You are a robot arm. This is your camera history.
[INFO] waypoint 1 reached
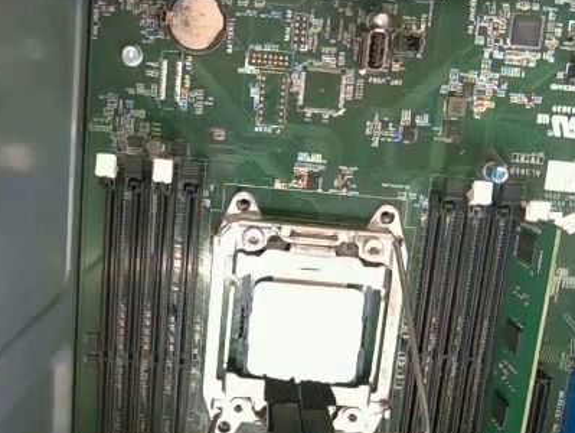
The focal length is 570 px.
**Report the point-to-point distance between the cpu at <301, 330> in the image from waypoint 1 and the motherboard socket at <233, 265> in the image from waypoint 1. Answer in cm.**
3.7 centimeters or so.

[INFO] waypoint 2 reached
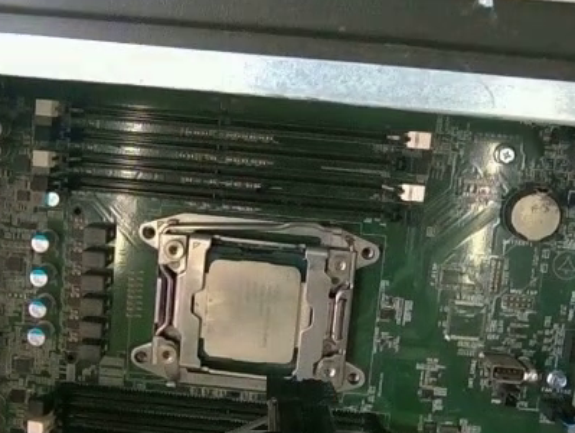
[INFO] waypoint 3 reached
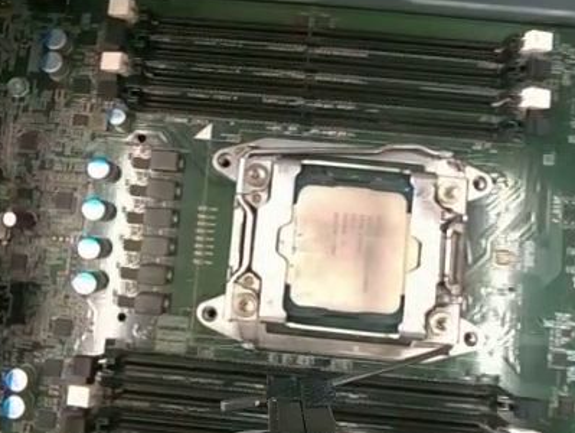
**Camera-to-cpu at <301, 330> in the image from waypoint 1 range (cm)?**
That's 22.6 centimeters.

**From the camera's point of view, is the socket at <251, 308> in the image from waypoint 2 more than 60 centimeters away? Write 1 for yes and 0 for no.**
0

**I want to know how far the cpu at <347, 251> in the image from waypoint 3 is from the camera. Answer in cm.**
It's roughly 20.5 centimeters from the lens.

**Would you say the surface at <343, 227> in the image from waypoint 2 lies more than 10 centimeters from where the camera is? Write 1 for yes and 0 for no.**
1

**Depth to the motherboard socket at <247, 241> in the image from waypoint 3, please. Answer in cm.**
It's roughly 20.8 centimeters from the lens.

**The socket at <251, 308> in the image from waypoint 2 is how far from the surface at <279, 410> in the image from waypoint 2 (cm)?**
About 10.4 centimeters apart.

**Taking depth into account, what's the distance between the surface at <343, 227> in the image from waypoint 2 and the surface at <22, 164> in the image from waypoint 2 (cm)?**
Just about 14.2 centimeters.

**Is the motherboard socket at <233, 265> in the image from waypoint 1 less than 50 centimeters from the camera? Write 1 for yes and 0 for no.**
1

